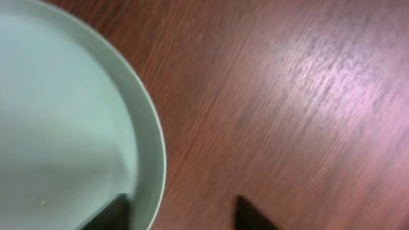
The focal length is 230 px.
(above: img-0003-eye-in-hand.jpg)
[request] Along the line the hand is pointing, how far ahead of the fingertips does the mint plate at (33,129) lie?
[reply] 68 mm
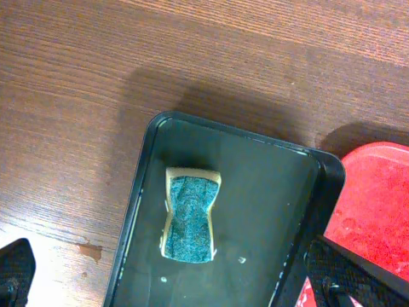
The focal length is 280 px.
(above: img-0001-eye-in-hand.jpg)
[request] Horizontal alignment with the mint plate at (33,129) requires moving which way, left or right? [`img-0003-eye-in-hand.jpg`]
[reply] Left
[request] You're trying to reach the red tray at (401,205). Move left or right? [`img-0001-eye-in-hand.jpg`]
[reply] Right
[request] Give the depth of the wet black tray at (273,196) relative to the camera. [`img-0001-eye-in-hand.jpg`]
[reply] 294 mm
